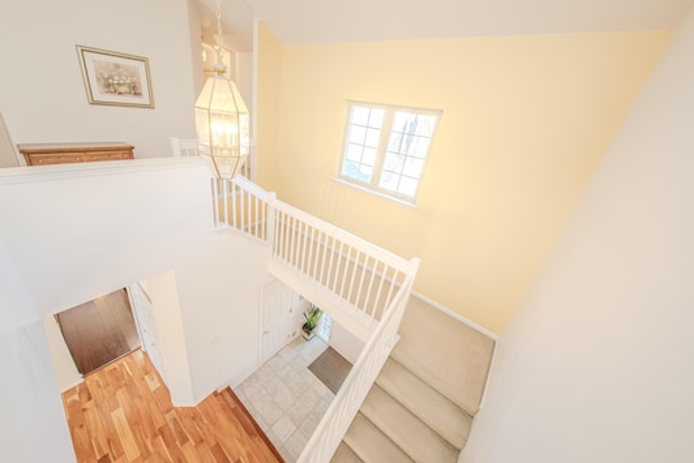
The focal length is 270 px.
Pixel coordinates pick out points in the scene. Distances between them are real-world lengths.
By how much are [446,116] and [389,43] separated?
96 cm

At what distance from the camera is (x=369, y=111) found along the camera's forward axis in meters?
3.06

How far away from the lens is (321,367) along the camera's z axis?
4816 mm

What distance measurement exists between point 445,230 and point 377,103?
152 centimetres

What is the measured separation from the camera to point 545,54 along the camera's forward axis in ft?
6.86

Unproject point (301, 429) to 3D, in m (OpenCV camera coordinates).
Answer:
(-0.68, 2.78, 3.80)

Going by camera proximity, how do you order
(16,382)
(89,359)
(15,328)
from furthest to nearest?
(89,359)
(15,328)
(16,382)

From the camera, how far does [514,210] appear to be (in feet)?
7.99

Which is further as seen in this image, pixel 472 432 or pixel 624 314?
pixel 472 432

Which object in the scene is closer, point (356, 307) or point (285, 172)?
point (356, 307)

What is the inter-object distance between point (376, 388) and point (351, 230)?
5.92 feet

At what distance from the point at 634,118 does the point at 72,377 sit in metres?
6.18

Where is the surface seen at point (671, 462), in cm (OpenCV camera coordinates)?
(54, 39, 52)

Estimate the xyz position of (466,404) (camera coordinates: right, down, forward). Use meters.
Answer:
(0.86, 1.29, 2.14)

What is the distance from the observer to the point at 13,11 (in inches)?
96.3

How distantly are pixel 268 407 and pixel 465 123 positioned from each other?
449 cm

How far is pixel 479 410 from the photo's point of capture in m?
2.08

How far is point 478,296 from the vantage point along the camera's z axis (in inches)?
110

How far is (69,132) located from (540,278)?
5.14m

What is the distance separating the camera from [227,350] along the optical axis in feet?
12.5

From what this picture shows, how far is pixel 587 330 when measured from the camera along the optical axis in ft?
3.23

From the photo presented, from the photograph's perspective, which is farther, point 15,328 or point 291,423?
point 291,423

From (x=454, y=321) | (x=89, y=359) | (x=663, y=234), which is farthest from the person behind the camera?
(x=89, y=359)
